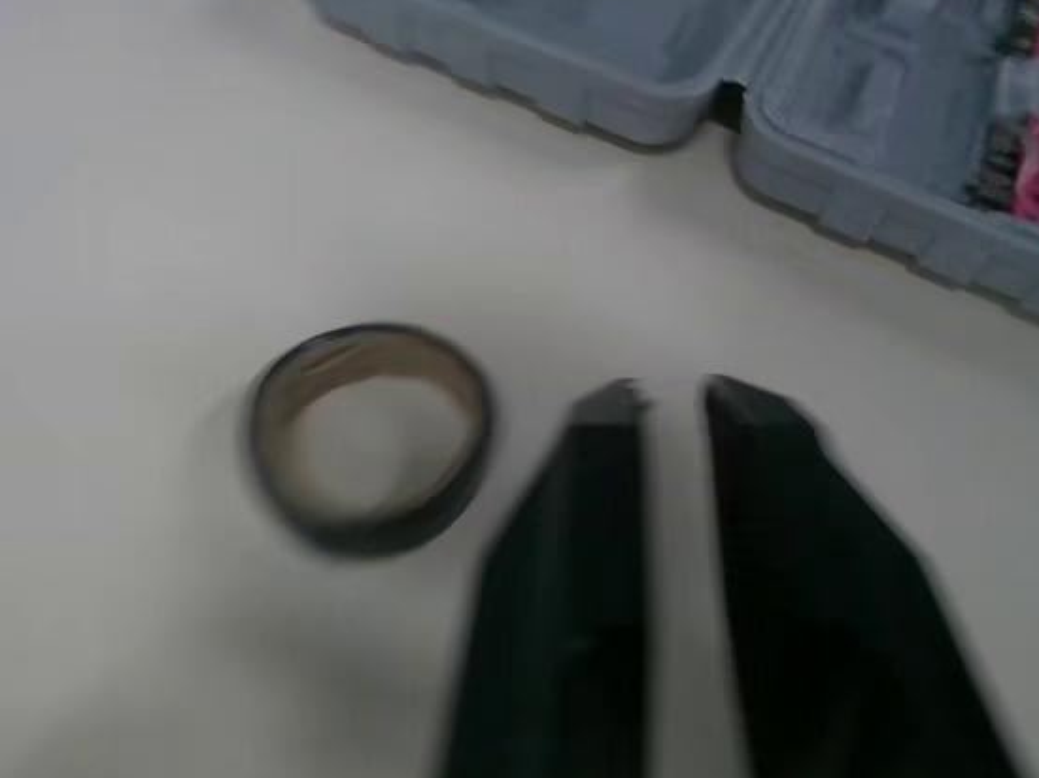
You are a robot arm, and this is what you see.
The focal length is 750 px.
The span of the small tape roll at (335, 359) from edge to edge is 4.1 cm.
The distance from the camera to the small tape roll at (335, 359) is 14.1 cm.
